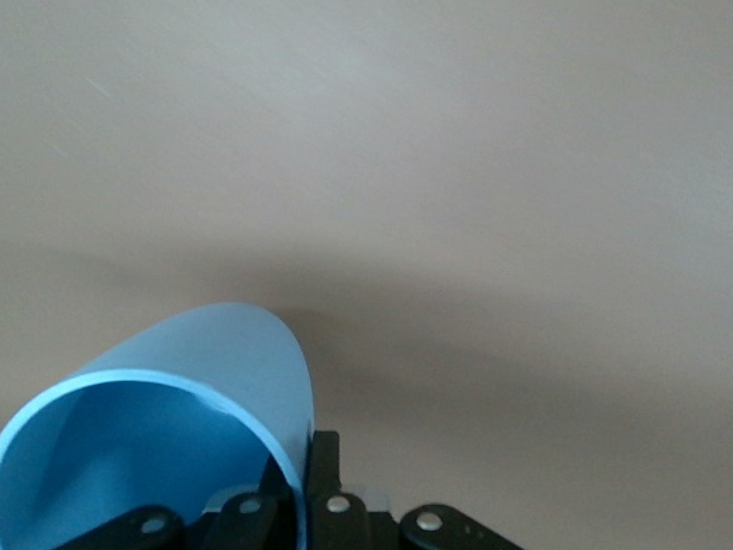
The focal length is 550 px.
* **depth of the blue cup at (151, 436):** 19.5 cm
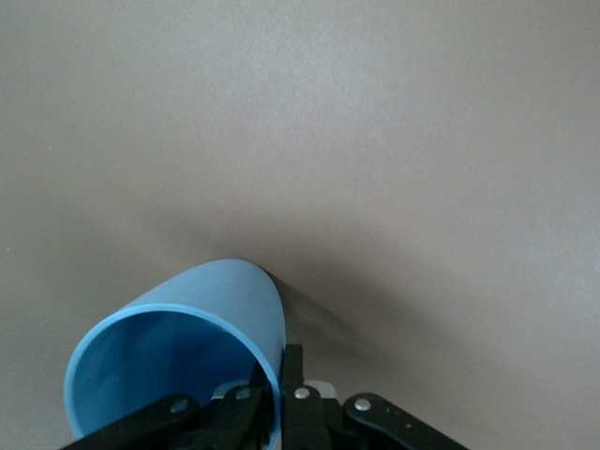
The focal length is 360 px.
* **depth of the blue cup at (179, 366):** 19.4 cm
